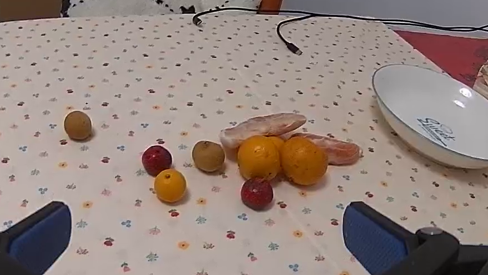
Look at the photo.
From which side should air be blown at the white plate near (442,118) to move it toward the photo's middle, left or right? right
Is the claim 'the white plate near (442,118) is not on the right side of the photo' correct? no
